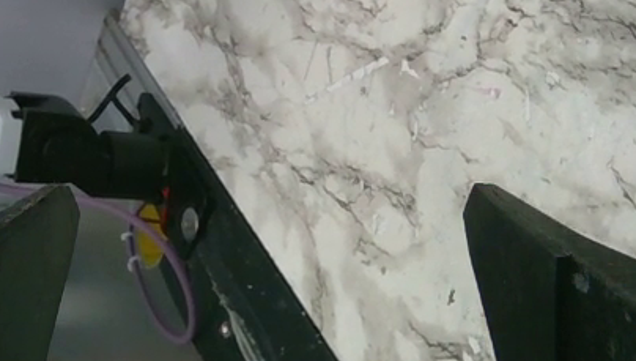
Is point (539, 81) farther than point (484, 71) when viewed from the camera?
No

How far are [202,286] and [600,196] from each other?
1.199 feet

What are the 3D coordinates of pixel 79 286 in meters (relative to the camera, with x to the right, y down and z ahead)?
(-0.290, 0.127, 0.833)

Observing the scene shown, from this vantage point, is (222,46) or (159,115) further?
(159,115)

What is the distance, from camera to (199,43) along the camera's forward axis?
2.038 feet

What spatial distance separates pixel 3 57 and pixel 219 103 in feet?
1.231

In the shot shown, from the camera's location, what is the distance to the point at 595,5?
0.299 metres

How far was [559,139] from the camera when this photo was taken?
1.024 feet

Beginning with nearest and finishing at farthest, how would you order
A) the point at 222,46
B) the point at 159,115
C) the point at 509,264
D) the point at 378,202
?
the point at 509,264 → the point at 378,202 → the point at 222,46 → the point at 159,115

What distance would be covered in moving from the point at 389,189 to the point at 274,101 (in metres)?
0.145

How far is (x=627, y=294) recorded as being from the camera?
8.8cm

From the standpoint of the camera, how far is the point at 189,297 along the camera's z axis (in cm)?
58.3

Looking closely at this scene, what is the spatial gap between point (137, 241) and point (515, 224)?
606 mm

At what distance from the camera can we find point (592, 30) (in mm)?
301

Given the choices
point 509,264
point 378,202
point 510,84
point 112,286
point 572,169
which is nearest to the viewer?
point 509,264

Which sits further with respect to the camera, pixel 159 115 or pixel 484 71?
pixel 159 115

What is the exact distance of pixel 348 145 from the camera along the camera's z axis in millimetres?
437

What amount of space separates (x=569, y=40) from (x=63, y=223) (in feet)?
0.813

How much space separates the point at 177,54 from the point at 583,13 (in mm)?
442

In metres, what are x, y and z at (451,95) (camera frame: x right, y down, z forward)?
(0.071, -0.046, 0.366)

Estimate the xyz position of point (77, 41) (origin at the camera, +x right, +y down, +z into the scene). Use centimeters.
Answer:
(-30.1, -17.3, 83.1)

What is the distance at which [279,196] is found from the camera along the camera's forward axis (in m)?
0.497

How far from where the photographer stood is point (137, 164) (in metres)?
0.610
